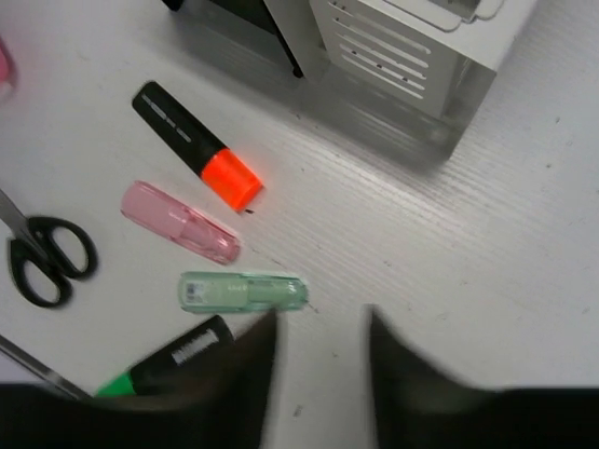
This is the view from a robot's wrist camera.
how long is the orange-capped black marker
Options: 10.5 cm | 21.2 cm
10.5 cm
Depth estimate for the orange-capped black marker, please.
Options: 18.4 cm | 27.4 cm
27.4 cm
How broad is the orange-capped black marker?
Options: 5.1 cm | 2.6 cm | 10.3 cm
2.6 cm
